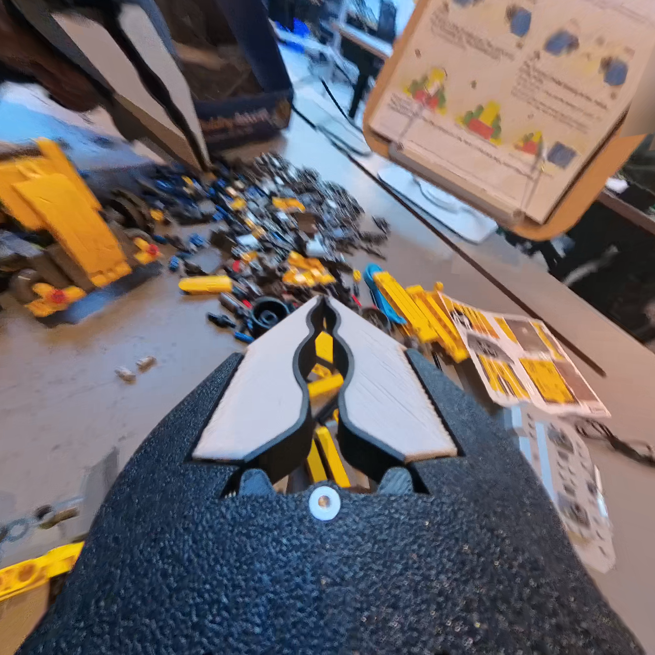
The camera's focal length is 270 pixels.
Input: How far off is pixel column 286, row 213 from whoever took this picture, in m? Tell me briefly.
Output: Pixel column 286, row 213 sits 0.317 meters from the camera.
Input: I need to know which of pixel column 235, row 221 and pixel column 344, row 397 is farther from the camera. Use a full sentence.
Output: Of pixel column 235, row 221 and pixel column 344, row 397, the more remote from the camera is pixel column 235, row 221.
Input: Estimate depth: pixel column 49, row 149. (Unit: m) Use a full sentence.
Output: Judging by eye, pixel column 49, row 149 is 0.155 meters from the camera.
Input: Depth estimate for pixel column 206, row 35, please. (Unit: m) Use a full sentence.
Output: Pixel column 206, row 35 has a depth from the camera of 0.403 meters.
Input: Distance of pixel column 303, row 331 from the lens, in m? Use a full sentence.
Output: Pixel column 303, row 331 has a depth from the camera of 0.107 meters.
